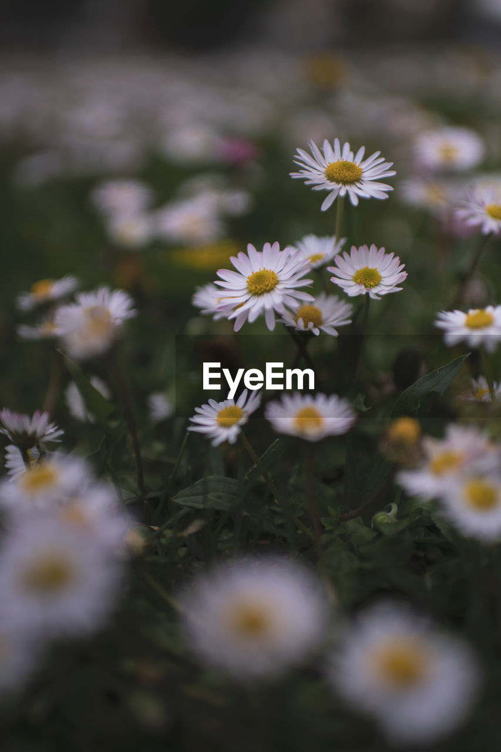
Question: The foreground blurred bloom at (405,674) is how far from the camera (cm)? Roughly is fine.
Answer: Close to 13 cm.

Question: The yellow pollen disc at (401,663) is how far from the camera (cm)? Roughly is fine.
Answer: Close to 13 cm.

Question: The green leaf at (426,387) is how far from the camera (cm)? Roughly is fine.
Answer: Close to 20 cm.

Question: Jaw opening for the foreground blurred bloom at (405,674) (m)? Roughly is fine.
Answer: About 0.02 m across.

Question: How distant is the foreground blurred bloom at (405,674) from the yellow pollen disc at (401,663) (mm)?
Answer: Estimated: 2 mm.

